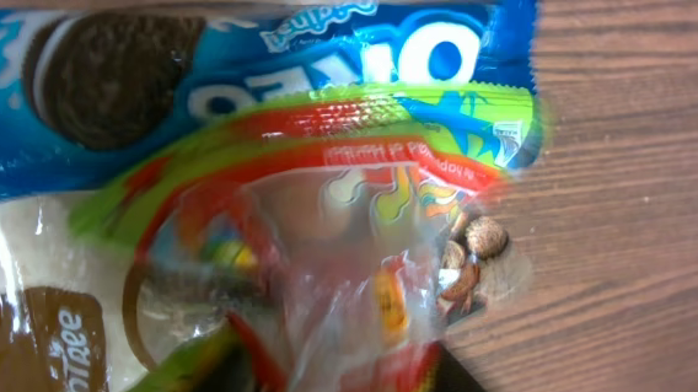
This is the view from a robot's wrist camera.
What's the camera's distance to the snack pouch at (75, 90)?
10.1 centimeters
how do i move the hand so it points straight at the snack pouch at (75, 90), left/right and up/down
6.5 centimeters left; 5.8 centimeters up
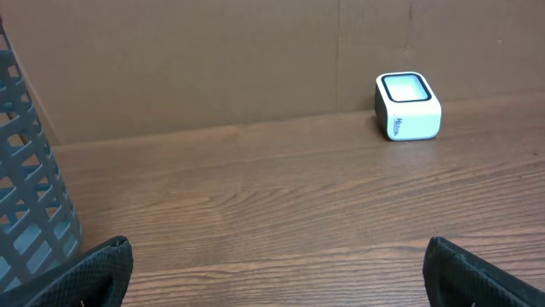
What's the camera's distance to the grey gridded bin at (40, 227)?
24.1 centimeters
